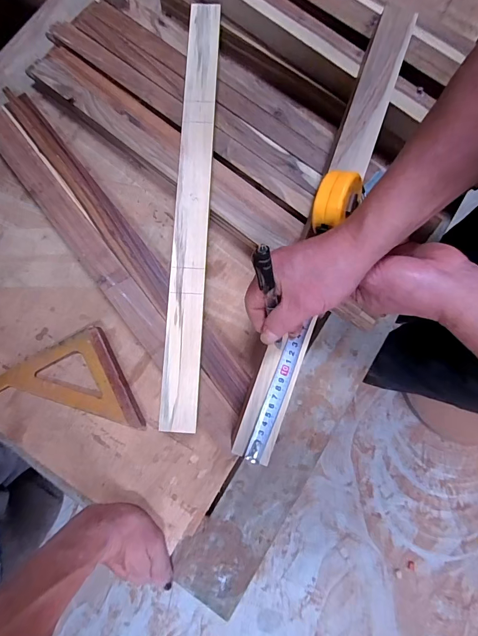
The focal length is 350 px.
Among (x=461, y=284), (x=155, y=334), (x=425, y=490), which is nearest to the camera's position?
(x=461, y=284)

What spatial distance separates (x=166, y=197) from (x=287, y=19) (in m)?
0.290

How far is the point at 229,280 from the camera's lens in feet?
1.588

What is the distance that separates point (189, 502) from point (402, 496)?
0.979 m

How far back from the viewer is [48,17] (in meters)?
0.491

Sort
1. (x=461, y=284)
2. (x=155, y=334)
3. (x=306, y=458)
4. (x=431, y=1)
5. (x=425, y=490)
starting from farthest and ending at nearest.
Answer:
(x=425, y=490) > (x=431, y=1) > (x=306, y=458) > (x=155, y=334) > (x=461, y=284)

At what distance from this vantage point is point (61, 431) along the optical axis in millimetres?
444

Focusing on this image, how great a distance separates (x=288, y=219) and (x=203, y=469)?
1.097ft

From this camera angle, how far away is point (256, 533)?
0.464 metres

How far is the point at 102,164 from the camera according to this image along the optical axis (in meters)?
0.484

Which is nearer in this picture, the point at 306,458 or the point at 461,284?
the point at 461,284

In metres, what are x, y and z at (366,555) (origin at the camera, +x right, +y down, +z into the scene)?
(0.368, 0.692, 1.162)

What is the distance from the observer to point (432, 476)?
119.9 centimetres

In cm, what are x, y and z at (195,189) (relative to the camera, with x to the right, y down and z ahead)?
(-5.4, -15.7, 40.9)

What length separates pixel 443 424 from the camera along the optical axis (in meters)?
1.214

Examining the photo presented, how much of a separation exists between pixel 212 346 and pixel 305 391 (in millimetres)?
142

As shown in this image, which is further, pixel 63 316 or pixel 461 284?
pixel 63 316

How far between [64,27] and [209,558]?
29.52 inches

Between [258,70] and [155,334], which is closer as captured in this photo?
[155,334]

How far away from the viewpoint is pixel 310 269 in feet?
0.973

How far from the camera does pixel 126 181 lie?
48.7 centimetres

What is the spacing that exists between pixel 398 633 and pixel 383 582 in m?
0.129

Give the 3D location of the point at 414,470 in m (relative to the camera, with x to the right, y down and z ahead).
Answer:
(0.532, 0.460, 1.197)
